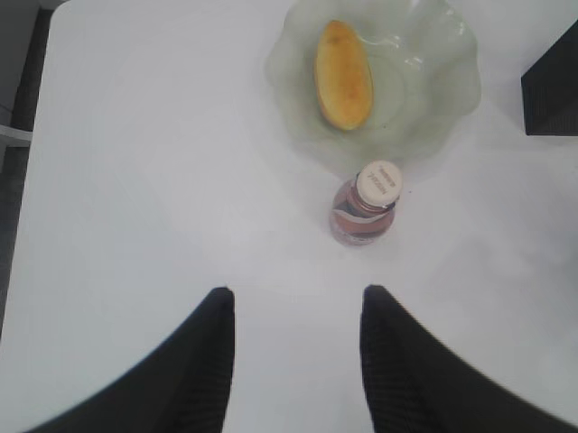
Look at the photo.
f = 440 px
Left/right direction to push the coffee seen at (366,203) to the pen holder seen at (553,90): right.
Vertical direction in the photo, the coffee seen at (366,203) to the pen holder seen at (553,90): up.
